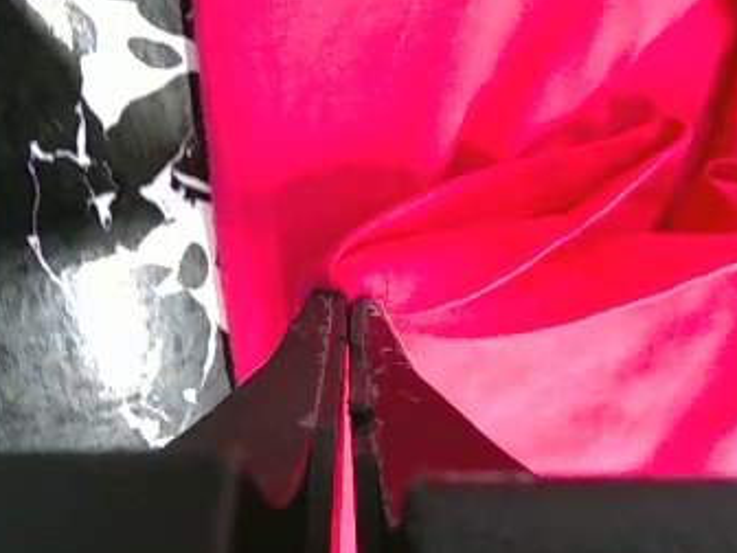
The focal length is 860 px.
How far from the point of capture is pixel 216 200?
0.526 feet

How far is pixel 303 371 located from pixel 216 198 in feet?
0.21

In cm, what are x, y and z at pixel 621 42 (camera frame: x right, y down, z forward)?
(5.9, -5.4, 19.5)

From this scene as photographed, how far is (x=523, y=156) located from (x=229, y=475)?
0.522 ft

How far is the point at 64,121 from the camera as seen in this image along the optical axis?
14.2 cm

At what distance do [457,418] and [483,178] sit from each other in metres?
0.10

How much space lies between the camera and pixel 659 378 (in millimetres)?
248

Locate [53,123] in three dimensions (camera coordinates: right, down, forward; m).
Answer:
(-0.053, -0.026, 0.142)

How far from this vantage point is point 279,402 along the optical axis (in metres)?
0.10

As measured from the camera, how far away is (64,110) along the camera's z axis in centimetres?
14.1

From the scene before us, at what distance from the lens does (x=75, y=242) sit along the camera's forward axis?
0.15 meters

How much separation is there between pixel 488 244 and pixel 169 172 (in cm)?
6.5

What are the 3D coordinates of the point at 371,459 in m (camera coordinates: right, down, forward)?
(0.000, 0.017, 0.080)

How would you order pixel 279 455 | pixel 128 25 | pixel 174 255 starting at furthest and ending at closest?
pixel 174 255 > pixel 128 25 > pixel 279 455

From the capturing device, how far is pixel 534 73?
18.6 centimetres

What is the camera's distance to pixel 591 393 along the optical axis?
9.33 inches

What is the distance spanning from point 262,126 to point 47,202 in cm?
4.1

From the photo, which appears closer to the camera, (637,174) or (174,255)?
(174,255)

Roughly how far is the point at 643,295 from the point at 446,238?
52 mm

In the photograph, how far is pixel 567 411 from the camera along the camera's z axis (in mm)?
236

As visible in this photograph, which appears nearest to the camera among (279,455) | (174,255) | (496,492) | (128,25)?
(496,492)

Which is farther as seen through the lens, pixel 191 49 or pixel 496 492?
pixel 191 49

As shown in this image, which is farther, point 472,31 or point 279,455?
point 472,31
